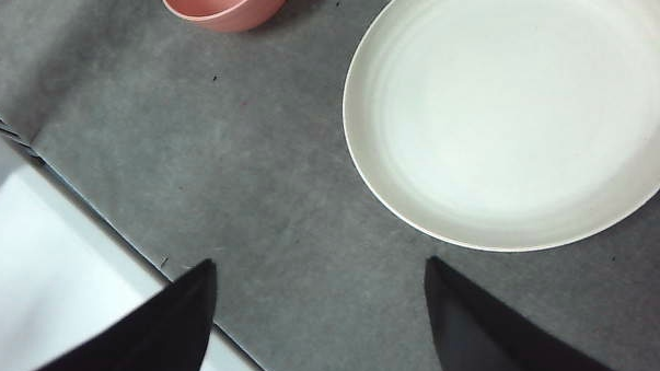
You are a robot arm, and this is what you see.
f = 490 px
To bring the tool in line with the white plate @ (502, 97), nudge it right.
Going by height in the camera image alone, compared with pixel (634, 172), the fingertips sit lower.
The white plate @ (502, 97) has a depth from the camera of 321 millimeters.
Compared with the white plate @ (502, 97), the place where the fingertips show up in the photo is lower.
